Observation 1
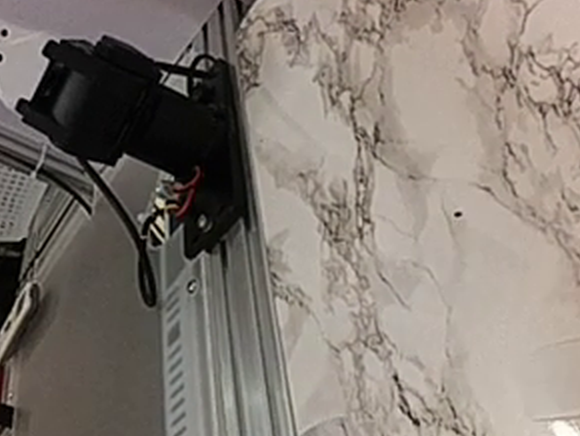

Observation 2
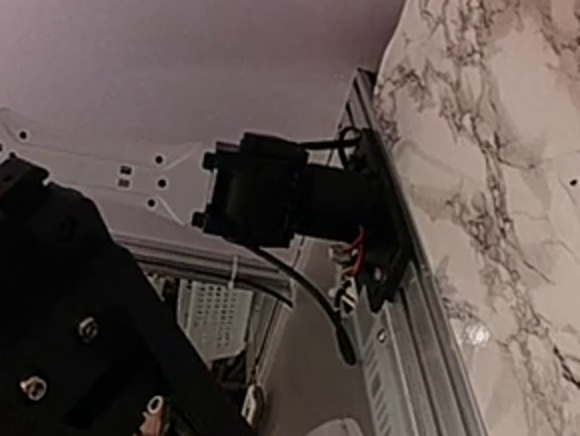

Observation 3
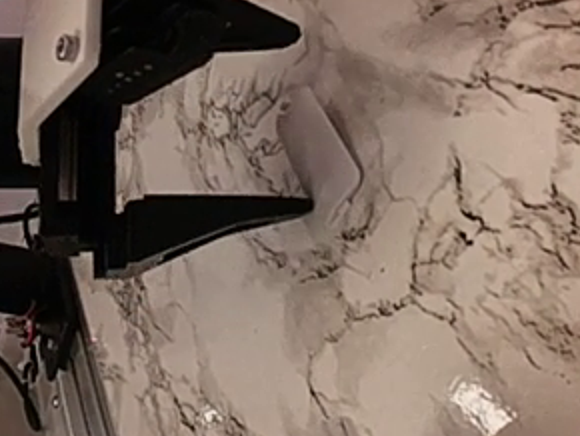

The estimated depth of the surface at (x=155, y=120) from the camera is 459 mm.
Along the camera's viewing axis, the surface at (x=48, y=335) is 547 mm out.
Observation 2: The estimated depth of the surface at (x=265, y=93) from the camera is 757 mm.
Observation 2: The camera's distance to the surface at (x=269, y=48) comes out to 723 mm.
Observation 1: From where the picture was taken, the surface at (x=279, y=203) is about 444 mm away.
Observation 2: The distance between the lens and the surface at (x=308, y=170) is 565 mm.
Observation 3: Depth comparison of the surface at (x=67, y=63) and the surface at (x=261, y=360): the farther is the surface at (x=261, y=360).
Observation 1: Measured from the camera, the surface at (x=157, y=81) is 500 mm away.
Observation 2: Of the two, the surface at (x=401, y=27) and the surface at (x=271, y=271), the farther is the surface at (x=271, y=271).
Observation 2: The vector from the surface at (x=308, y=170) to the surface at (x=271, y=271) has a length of 343 mm.
